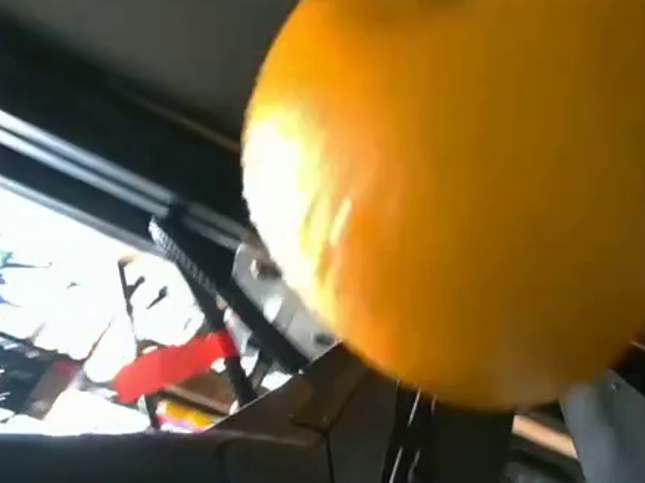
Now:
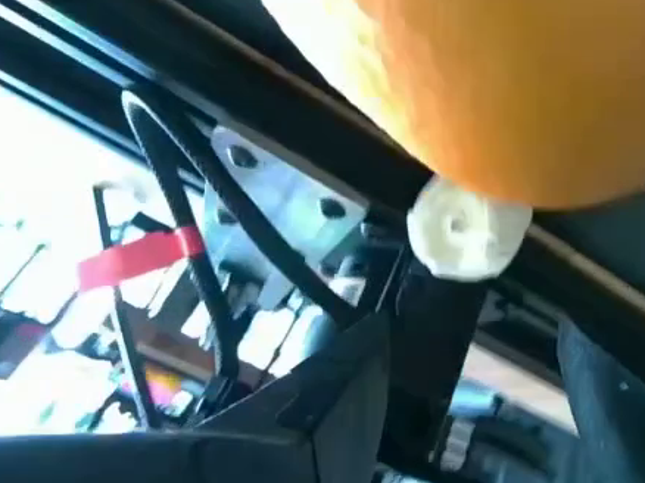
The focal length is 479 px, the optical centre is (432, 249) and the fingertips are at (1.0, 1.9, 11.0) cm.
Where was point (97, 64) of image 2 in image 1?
[130, 193]
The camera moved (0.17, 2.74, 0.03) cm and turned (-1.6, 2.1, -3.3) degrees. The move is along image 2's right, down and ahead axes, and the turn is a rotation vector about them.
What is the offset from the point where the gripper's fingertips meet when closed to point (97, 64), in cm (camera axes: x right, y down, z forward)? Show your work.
Match in image 1: (130, 193)
Lens distortion: small
With the camera's turn undone = (130, 193) rotated by (1.6, -2.1, 3.3) degrees = (108, 160)
Disparity in y = 160 − 64 = 96 px
Pixels from centre = 160 − 249 = -89 px
Depth = (focal length × move down − pixels from centre × move ahead) ÷ disparity = (479 × 2.74 − (-89) × 0.03) ÷ 96 = (1312.46 − (-2.67)) ÷ 96 = 1315.13 ÷ 96 = 13.7 cm
Right of the camera ≈ -9.7 cm
Down from the camera ≈ -5.4 cm
From the fingertips = (right, down, depth) − fingertips = (-9.7, -5.4, 13.7) − (1.0, 1.9, 11.0) = (-10.7, -7.3, 2.7) cm
Would the fingertips close on that exact spot? no
